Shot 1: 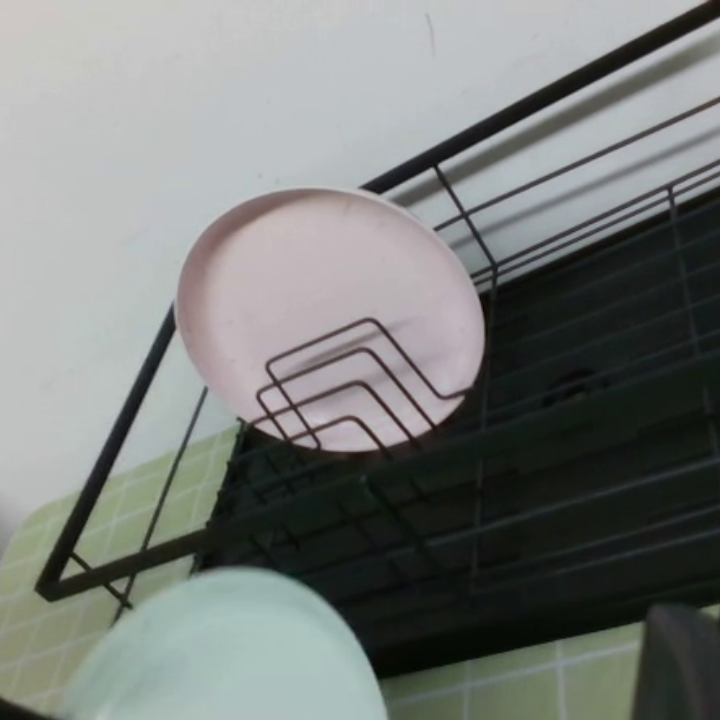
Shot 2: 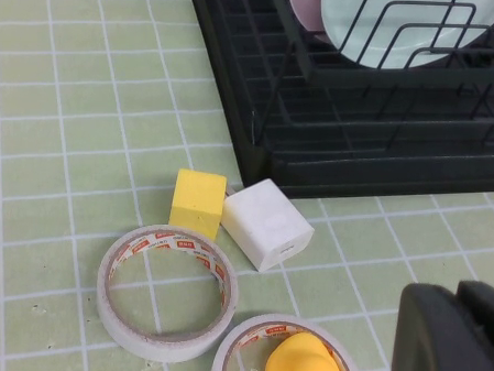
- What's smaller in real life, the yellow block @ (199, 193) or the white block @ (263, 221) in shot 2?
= yellow block
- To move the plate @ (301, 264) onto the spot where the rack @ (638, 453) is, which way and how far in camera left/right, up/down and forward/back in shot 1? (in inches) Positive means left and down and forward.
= [-7.0, 4.4, -2.7]
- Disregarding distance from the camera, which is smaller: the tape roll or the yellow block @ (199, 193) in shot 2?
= yellow block
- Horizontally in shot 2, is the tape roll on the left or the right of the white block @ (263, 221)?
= left
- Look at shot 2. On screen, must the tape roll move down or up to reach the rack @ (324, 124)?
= up
